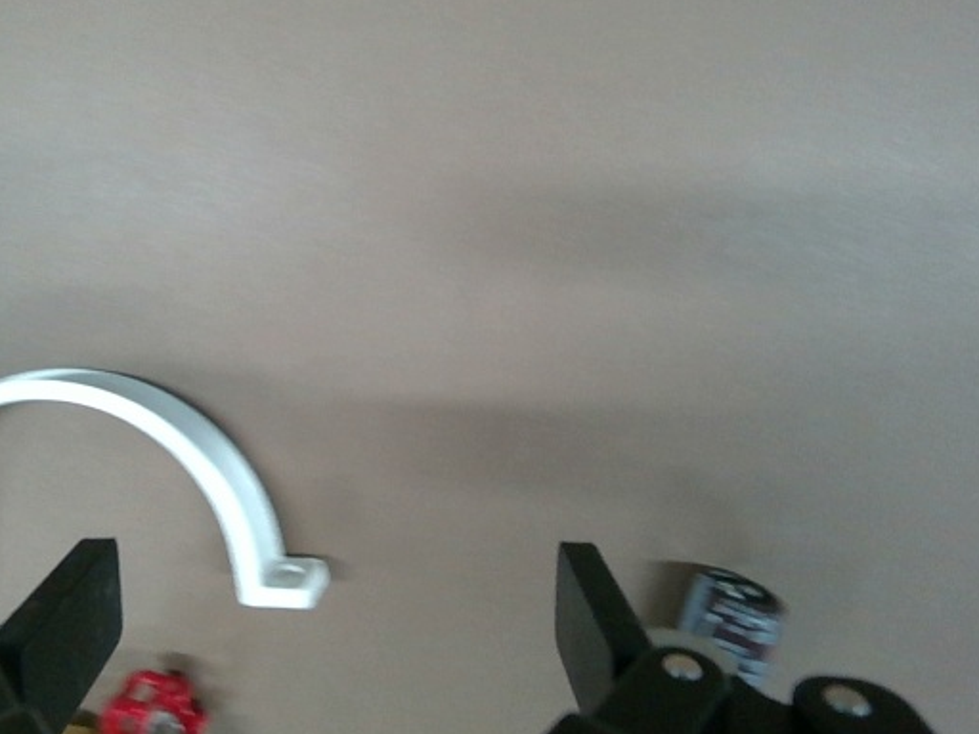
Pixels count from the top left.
Is the white curved bracket beyond where the jaws end up after a 6.6 centimeters advance along their pointing direction? yes
Left or right of the gripper: the dark maroon capacitor? right
Determine if the end effector, advanced 4.8 centimeters along its pointing direction, would still be short of the dark maroon capacitor. yes
In this wrist-cam shot, is the white curved bracket on the left or the right side of the fingers? left
